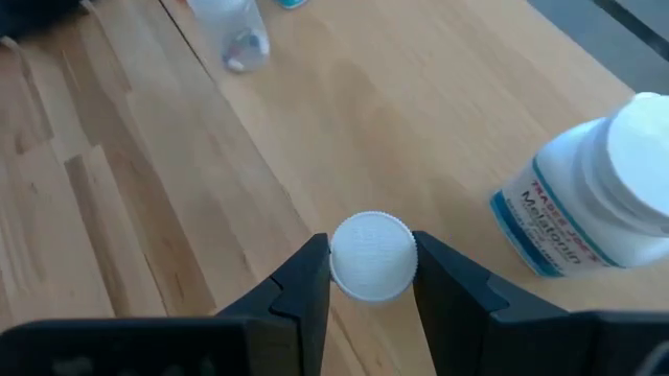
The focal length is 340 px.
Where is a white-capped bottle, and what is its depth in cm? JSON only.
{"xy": [372, 257], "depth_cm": 9.7}
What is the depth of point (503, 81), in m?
0.202
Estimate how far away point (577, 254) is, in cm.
12.5
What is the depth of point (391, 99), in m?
0.203
